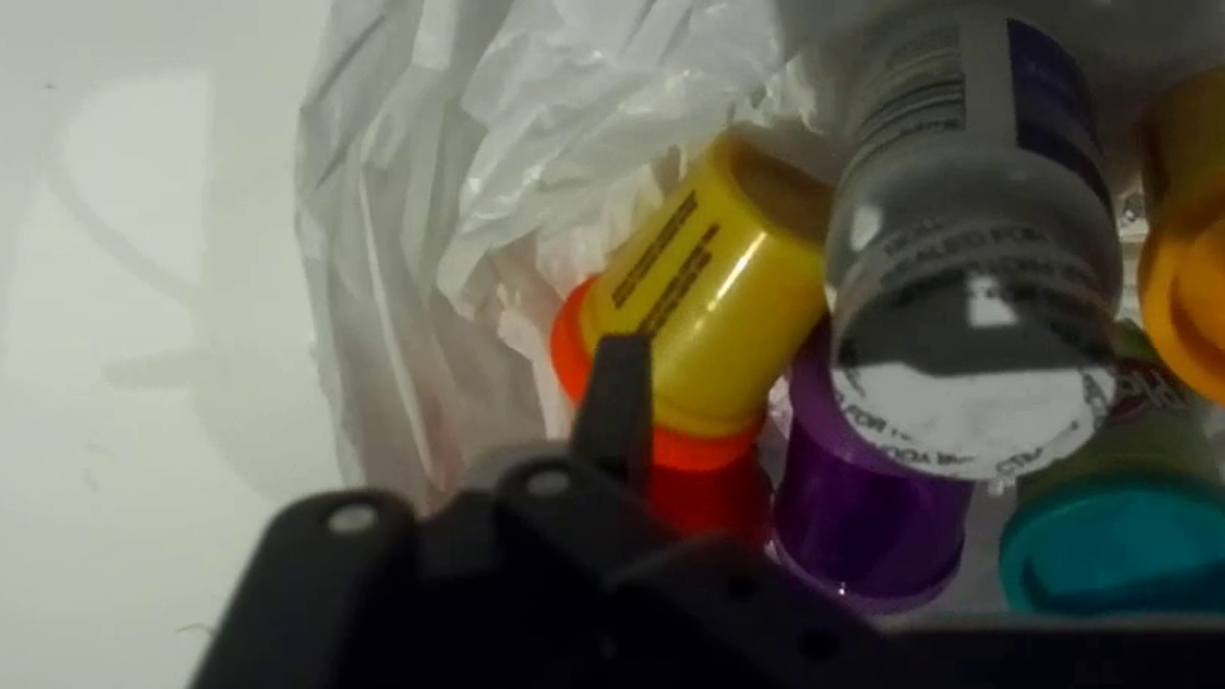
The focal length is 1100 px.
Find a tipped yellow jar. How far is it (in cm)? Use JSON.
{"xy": [716, 276], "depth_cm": 20.8}
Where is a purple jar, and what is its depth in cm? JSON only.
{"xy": [866, 515], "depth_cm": 23.9}
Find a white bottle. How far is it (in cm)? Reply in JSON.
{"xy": [979, 201], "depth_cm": 15.7}
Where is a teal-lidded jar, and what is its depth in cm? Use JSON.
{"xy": [1137, 547], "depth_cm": 21.1}
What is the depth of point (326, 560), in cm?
10.1
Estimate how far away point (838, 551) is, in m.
0.244
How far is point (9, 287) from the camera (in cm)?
29.5
